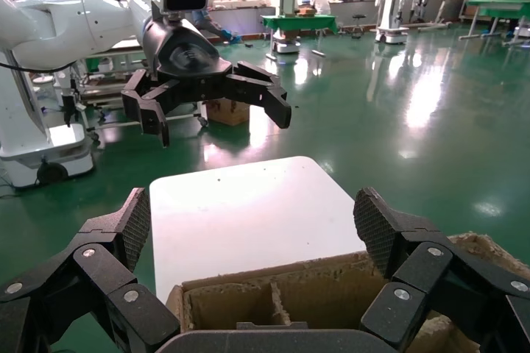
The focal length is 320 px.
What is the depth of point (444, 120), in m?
3.08
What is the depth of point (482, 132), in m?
2.86
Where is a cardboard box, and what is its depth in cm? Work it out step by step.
Position in the image: (227, 112)
Opposite edges: (206, 107), (249, 117)
Size in the image = sqrt((249 - 206)^2 + (117 - 107)^2) = 44 px
True size: about 43.7 cm
Distance = focal length * true size / size in the image = 320 * 43.7 / 44 = 317.8 cm
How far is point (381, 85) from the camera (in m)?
4.05
